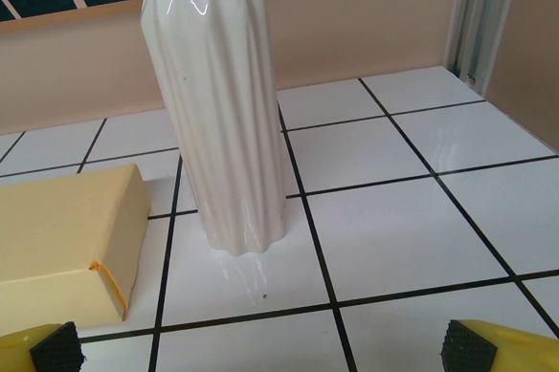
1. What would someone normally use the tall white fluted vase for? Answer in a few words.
Holding flowers
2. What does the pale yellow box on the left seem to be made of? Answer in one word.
Cardboard
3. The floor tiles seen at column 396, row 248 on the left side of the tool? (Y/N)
N.
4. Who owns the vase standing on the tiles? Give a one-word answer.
I can't tell who owns it from the photo.
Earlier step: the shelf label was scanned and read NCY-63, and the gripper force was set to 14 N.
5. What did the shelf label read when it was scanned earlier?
The shelf label read NCY-63.
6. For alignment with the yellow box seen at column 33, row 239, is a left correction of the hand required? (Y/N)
Y.
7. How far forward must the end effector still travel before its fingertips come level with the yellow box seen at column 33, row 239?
The yellow box seen at column 33, row 239: 12.0 cm.
